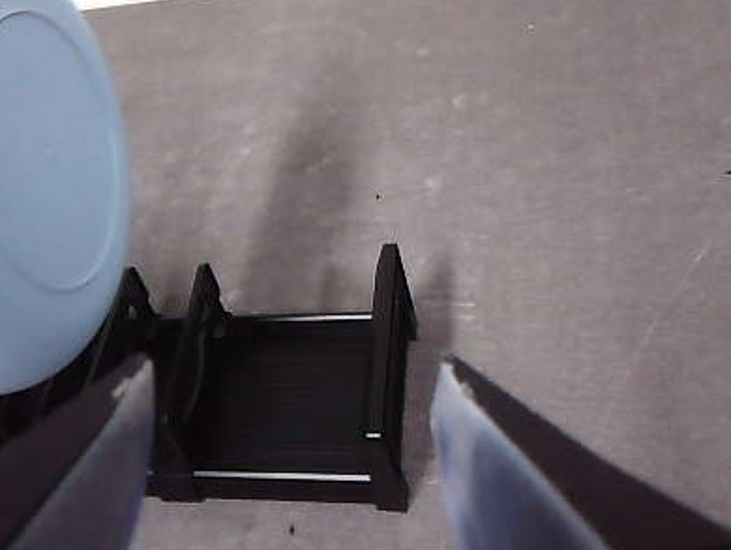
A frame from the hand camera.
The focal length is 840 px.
Does point [662, 316] sit beyond the 0.2 metres mark from the camera?
[1] No
[2] Yes
[2] Yes
Farther one, point [683, 350] or point [231, 241]?
[1] point [683, 350]
[2] point [231, 241]
[2] point [231, 241]
Tell me: point [658, 297] or point [117, 68], which is nearer the camera?
[1] point [117, 68]
[2] point [658, 297]
[2] point [658, 297]
Between point [630, 213] and point [231, 241], how far is it?
[1] 0.138 metres
[2] 0.269 metres
[2] 0.269 metres
Depth estimate for point [630, 213], please.
[1] 0.550 metres
[2] 0.309 metres
[1] 0.550 metres
